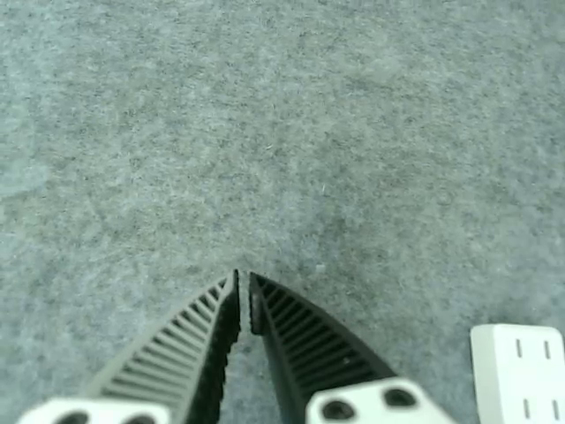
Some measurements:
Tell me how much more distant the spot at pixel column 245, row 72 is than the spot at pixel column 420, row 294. 1.7 inches
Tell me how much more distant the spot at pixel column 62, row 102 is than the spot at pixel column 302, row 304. 3.6 inches
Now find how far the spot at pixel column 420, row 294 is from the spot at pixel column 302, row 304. 3.6 inches
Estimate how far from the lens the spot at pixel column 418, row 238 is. 7.7 inches
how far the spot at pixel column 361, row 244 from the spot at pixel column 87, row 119 5.9 inches
